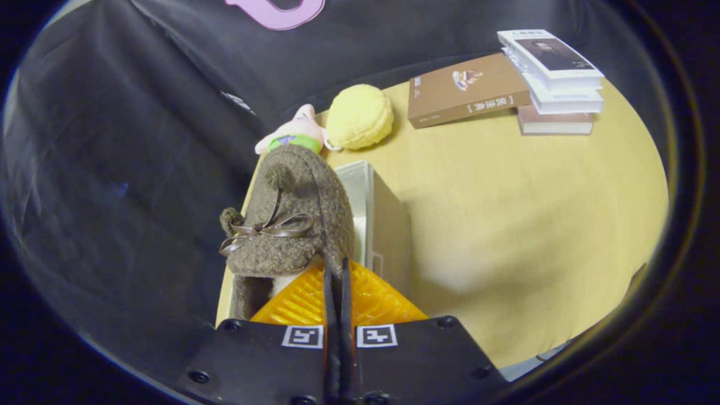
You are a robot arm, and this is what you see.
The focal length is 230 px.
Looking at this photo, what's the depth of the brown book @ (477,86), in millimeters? Its depth is about 394 mm.
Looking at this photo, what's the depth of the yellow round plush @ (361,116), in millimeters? Its depth is about 478 mm.
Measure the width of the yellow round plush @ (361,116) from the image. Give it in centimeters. 15.2 cm, roughly.
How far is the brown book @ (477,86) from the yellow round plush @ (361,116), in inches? Around 10.6 in.
